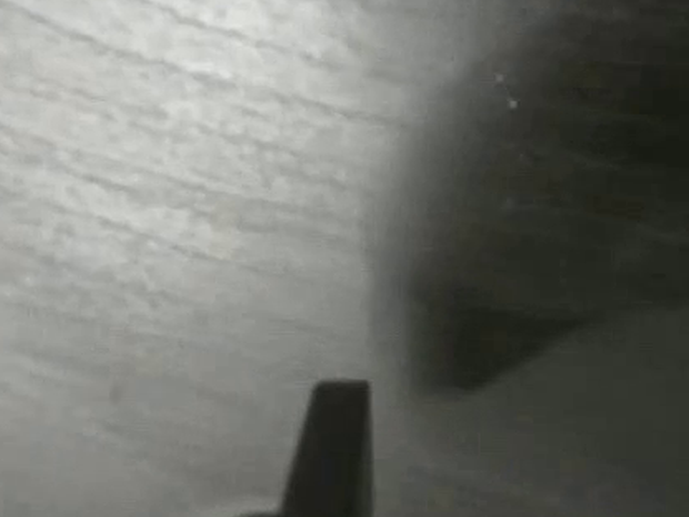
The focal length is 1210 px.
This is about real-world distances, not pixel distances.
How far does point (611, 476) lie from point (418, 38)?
0.071 m

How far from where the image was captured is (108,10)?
16.8cm

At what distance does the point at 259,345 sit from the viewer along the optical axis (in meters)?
0.182

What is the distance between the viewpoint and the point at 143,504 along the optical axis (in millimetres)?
197

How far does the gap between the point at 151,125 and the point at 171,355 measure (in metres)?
0.036

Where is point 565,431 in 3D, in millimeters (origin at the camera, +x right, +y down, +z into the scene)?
(33, 26, 177)

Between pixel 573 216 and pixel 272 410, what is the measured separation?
0.182ft

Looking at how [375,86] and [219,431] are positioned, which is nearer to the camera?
[375,86]

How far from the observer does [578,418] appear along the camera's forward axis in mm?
176

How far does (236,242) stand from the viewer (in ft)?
0.580

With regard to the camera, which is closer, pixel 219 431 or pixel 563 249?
pixel 563 249

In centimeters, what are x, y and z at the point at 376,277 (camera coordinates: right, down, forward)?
(0.5, 0.3, 17.4)

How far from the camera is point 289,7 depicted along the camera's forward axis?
0.162m

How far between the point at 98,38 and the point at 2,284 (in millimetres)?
42

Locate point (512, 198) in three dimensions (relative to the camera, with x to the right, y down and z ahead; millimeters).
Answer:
(23, -8, 166)

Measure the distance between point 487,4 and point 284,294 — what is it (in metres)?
0.052

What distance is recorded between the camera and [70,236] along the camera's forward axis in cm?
18.2

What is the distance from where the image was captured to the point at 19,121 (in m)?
0.177

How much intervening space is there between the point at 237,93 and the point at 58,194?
0.103 feet

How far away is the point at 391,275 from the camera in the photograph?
6.84 inches
